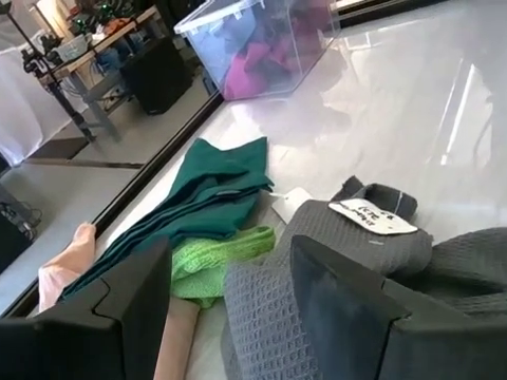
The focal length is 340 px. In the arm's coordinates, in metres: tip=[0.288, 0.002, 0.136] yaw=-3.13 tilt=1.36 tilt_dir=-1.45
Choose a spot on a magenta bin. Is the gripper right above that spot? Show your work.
Magenta bin: at (270, 48)
Where the gripper would land: (296, 352)
Gap right in the picture ≈ 0.065 m (measured parallel to the ground, though from here the point appears left of the landing spot)
Gap up in the picture ≈ 0.438 m
Picture right, in the arm's axes = (cos(yaw), sin(yaw)) = (cos(-3.13), sin(-3.13)) = (-1.000, -0.012)
Picture up, in the arm's axes = (-sin(yaw), cos(yaw)) = (0.012, -1.000)
Move = gap right × picture right + gap up × picture up = 0.065 × (-1.000, -0.012) + 0.438 × (0.012, -1.000) = (-0.060, -0.439) m
Target = tip + move = (0.288, 0.002) + (-0.060, -0.439) = (0.228, -0.437) m
Length of the move = √((-0.060)² + (-0.439)²) = 0.443 m
Lined up (within 0.02 m)? 0.443 ≥ 0.02, so no
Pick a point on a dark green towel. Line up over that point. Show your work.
Dark green towel: at (207, 195)
Where the gripper would land: (296, 352)
Gap right in the picture ≈ -0.053 m
Gap up in the picture ≈ 0.183 m
Picture right, in the arm's axes = (cos(yaw), sin(yaw)) = (cos(-3.13), sin(-3.13)) = (-1.000, -0.012)
Picture up, in the arm's axes = (-sin(yaw), cos(yaw)) = (0.012, -1.000)
Move = gap right × picture right + gap up × picture up = -0.053 × (-1.000, -0.012) + 0.183 × (0.012, -1.000) = (0.055, -0.182) m
Target = tip + move = (0.288, 0.002) + (0.055, -0.182) = (0.343, -0.180) m
Length of the move = √(0.055² + (-0.182)²) = 0.190 m
Lined up already (within 0.02 m)? 0.190 ≥ 0.02, so no
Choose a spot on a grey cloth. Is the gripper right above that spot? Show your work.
Grey cloth: at (337, 234)
Where the gripper would land: (296, 352)
Gap right in the picture ≈ 0.036 m
Gap up in the picture ≈ 0.078 m
Picture right, in the arm's axes = (cos(yaw), sin(yaw)) = (cos(-3.13), sin(-3.13)) = (-1.000, -0.012)
Picture up, in the arm's axes = (-sin(yaw), cos(yaw)) = (0.012, -1.000)
Move = gap right × picture right + gap up × picture up = 0.036 × (-1.000, -0.012) + 0.078 × (0.012, -1.000) = (-0.035, -0.078) m
Target = tip + move = (0.288, 0.002) + (-0.035, -0.078) = (0.253, -0.076) m
Length of the move = √((-0.035)² + (-0.078)²) = 0.085 m
Lined up (within 0.02 m)? 0.085 ≥ 0.02, so no
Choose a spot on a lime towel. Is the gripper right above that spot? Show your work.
Lime towel: at (218, 259)
Where the gripper would land: (296, 352)
Gap right in the picture ≈ -0.044 m
Gap up in the picture ≈ 0.095 m
Picture right, in the arm's axes = (cos(yaw), sin(yaw)) = (cos(-3.13), sin(-3.13)) = (-1.000, -0.012)
Picture up, in the arm's axes = (-sin(yaw), cos(yaw)) = (0.012, -1.000)
Move = gap right × picture right + gap up × picture up = -0.044 × (-1.000, -0.012) + 0.095 × (0.012, -1.000) = (0.045, -0.094) m
Target = tip + move = (0.288, 0.002) + (0.045, -0.094) = (0.333, -0.092) m
Length of the move = √(0.045² + (-0.094)²) = 0.104 m
Lined up (within 0.02 m)? 0.104 ≥ 0.02, so no
